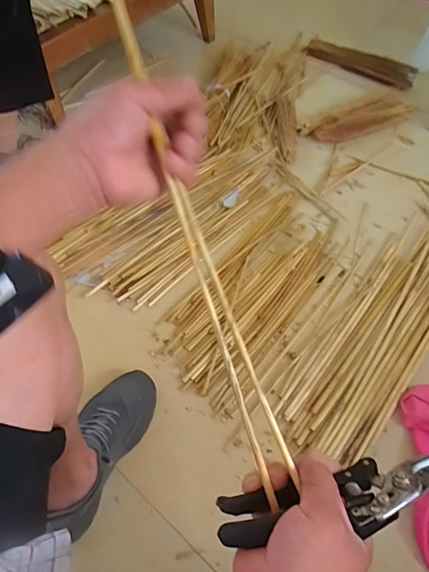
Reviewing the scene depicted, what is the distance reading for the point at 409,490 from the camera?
326 mm

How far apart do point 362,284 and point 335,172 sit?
0.320 metres

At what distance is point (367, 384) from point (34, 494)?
568 mm

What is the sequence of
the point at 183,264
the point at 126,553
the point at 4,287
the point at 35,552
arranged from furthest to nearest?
the point at 183,264, the point at 126,553, the point at 35,552, the point at 4,287

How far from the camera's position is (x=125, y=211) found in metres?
0.990

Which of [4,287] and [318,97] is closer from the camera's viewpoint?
[4,287]

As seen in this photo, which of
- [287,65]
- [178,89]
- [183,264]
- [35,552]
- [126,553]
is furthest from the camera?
[287,65]

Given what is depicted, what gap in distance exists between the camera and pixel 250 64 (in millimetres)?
1285

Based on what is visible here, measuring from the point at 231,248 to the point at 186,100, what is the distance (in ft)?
2.010

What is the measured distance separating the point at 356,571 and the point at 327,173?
3.012 ft

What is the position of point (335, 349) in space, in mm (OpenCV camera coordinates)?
(233, 123, 814)

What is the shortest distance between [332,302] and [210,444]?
1.222 feet

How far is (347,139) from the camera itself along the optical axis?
3.663 feet

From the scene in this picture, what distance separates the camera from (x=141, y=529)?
0.679 m

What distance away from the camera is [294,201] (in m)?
1.022

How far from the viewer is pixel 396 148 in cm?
109.8

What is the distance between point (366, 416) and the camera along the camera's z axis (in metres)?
0.735

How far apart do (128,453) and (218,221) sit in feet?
1.757

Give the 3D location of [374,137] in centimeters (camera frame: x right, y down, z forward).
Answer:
(42.3, -39.3, 111.6)

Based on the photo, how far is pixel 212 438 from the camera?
29.71 inches

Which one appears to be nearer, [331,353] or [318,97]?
[331,353]

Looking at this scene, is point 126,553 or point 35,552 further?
point 126,553

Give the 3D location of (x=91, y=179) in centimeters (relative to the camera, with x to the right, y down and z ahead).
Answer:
(-9.6, -8.3, 32.9)
